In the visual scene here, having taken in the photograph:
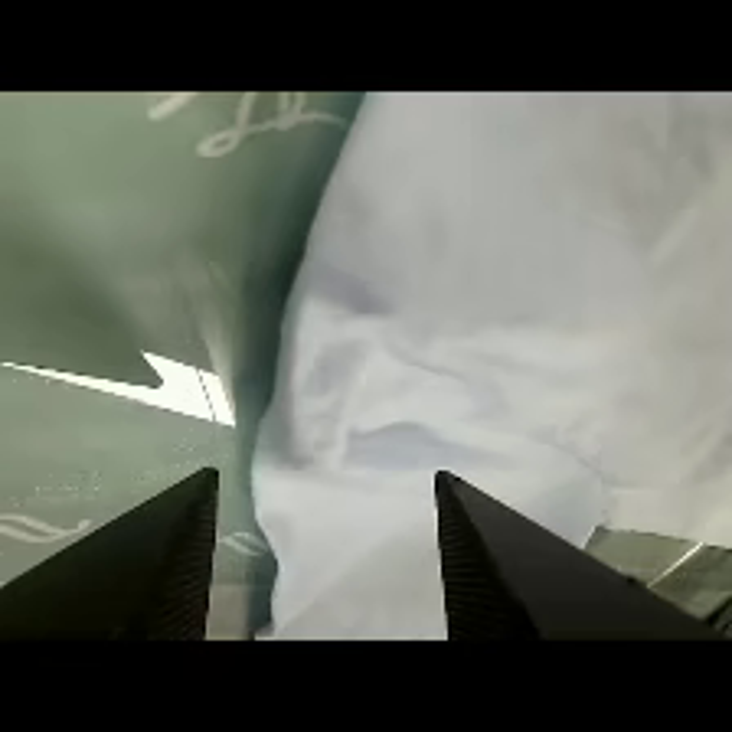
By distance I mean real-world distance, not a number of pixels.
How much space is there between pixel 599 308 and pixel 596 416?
0.069 meters

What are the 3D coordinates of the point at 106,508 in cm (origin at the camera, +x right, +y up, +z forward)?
(-6.1, -3.4, 20.4)

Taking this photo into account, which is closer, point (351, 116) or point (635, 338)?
point (351, 116)

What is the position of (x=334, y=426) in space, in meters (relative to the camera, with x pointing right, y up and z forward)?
(-0.002, -0.014, 0.224)

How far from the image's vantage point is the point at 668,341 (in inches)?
11.85

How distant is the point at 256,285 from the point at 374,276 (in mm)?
31

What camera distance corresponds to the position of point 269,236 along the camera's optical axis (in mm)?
171

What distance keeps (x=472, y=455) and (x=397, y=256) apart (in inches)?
4.33

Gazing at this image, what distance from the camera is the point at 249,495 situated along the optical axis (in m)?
0.233

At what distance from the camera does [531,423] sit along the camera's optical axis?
288mm

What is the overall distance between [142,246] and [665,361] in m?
0.229

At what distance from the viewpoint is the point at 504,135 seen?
18.3 centimetres

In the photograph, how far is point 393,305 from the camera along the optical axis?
0.205 meters

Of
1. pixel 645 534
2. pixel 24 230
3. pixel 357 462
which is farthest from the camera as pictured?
pixel 645 534

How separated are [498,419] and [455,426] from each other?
20 millimetres

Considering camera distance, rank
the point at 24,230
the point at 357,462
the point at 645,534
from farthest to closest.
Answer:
the point at 645,534, the point at 357,462, the point at 24,230

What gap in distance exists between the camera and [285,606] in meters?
0.289

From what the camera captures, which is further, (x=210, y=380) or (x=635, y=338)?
(x=635, y=338)

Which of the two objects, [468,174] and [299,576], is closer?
[468,174]

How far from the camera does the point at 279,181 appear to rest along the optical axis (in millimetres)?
163

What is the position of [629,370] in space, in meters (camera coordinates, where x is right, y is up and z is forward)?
(0.110, 0.003, 0.300)

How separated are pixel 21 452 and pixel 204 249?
0.208 feet

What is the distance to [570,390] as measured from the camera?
0.940ft
